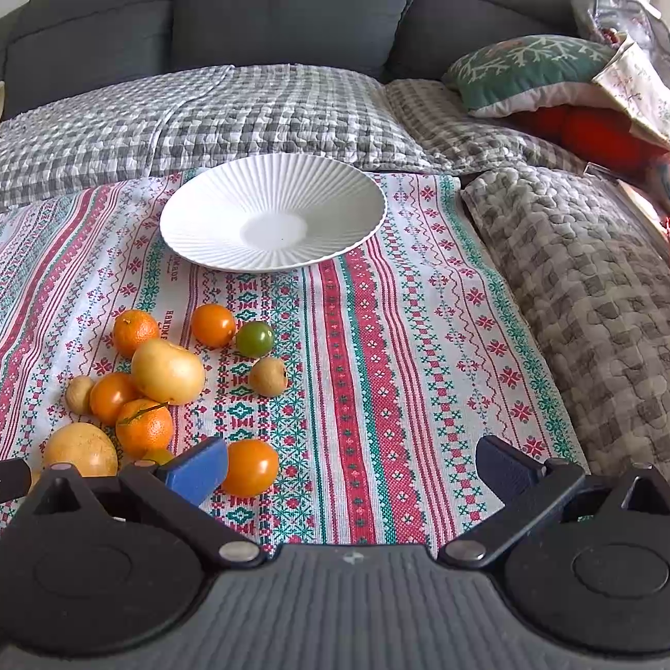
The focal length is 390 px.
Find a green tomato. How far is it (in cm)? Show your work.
Position in the image: (255, 338)
Endpoints: (235, 339), (273, 339)
Span in the image = 273 - 235 = 38 px
True span: about 2.7 cm
Depth = focal length * true span / span in the image = 390 * 2.7 / 38 = 27.7 cm
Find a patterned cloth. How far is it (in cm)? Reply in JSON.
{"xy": [407, 347], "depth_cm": 28.2}
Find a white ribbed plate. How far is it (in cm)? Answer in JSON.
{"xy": [267, 213], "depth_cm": 37.4}
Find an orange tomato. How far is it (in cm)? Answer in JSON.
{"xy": [252, 459], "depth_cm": 19.8}
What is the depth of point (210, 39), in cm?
64.2
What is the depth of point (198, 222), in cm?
33.4
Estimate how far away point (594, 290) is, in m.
0.277
